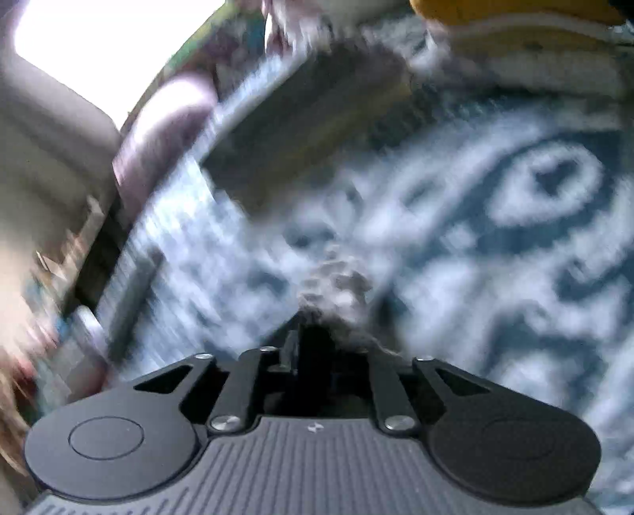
In this image, the depth of the point at <421, 231> is roughly 8 inches.
The point at <282, 78> sits 11 inches from the camera.
Of the point at <544, 318> and the point at <144, 154>, the one in front from the camera's view is the point at <544, 318>.
The distance from the camera to the point at <90, 215> comes out to 57 inches.
Measured in 3D, the distance from the point at <282, 78> to the point at <493, 342> is 13 inches.
The point at <241, 25> sits 43 inches from the camera.
The camera depth at the point at <493, 342> is 5 inches.
